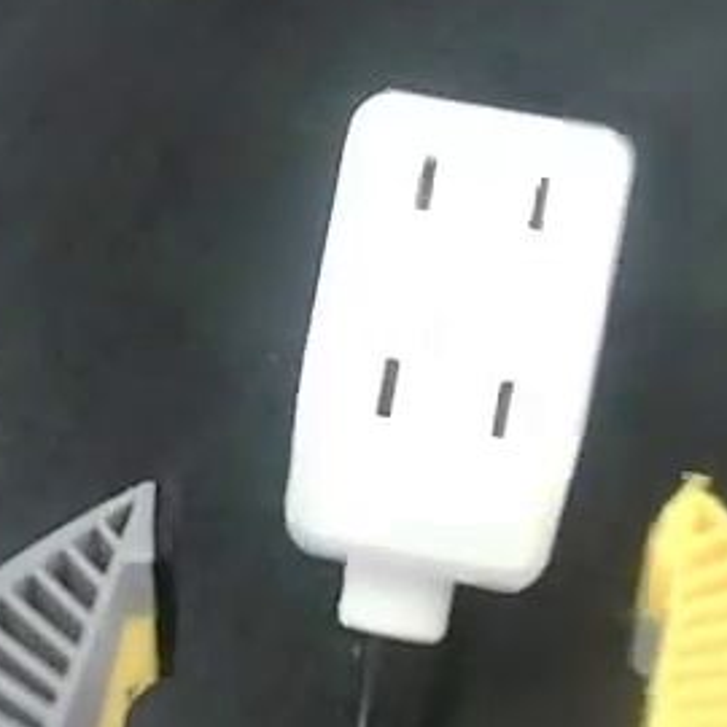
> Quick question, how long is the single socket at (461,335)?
5.4 cm
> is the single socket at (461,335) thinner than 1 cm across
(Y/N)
N
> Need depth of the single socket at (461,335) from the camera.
11.9 cm
